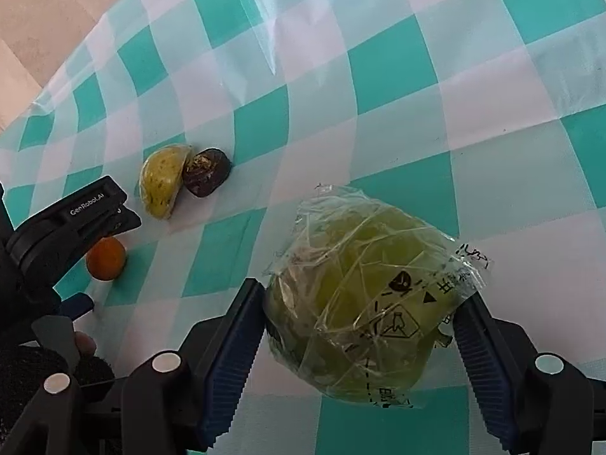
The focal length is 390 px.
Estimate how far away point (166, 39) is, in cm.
31.5
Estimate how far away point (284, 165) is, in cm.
25.9
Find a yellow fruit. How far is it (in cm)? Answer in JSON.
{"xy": [162, 180], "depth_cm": 26.8}
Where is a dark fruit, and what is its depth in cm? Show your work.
Position in the image: (206, 170)
Endpoints: (187, 190), (225, 152)
Size in pixels = sqrt((225 - 187)^2 + (190 - 152)^2) = 54 px
Real size ≈ 4.1 cm
Depth = focal length * real size / size in pixels = 390 * 4.1 / 54 = 29.6 cm
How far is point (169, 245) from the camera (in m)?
0.269
